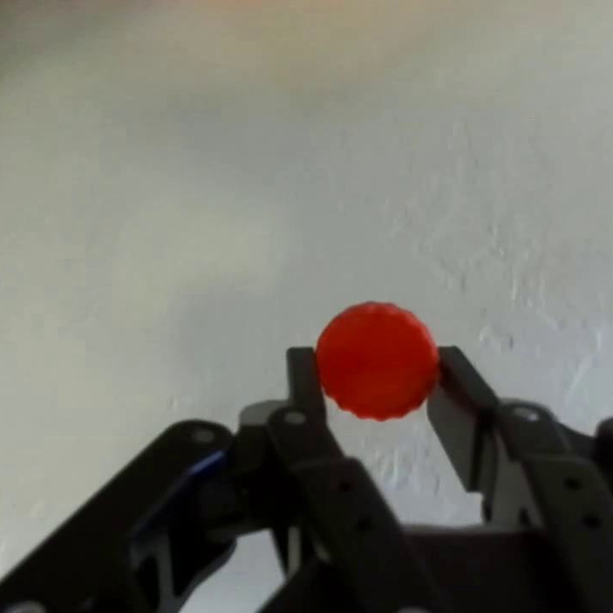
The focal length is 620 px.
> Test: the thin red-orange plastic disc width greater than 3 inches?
no
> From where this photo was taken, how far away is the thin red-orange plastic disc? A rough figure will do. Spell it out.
six inches
